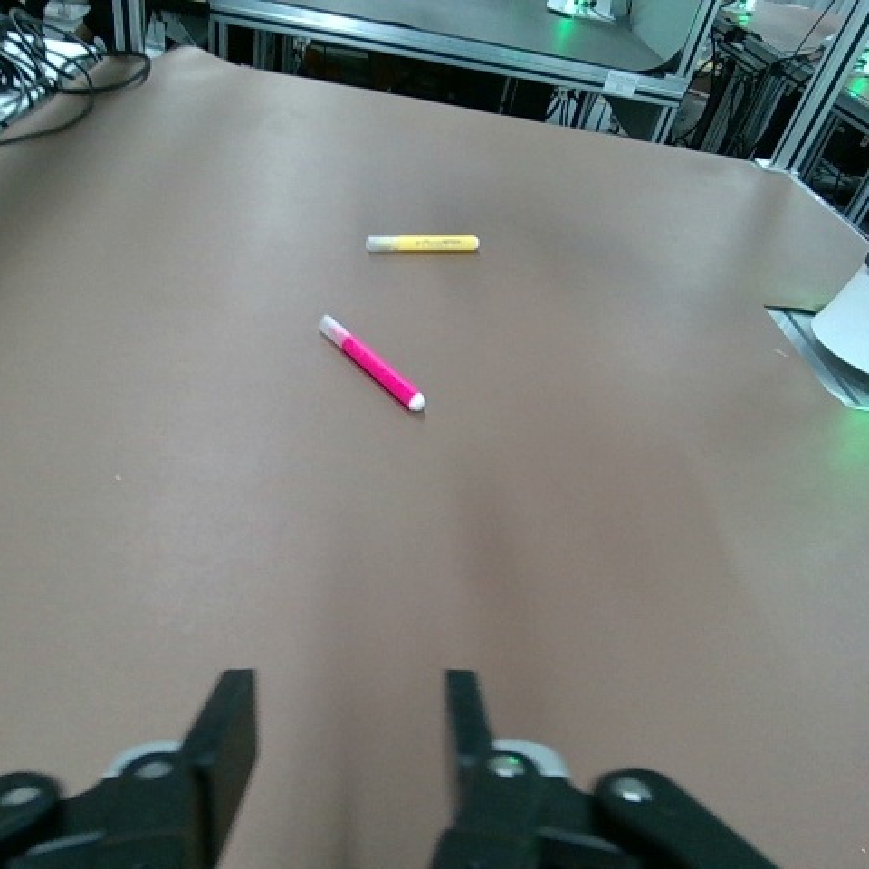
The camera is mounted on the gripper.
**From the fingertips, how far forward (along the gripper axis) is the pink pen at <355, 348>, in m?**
0.418 m

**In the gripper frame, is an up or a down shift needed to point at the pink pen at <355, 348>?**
up

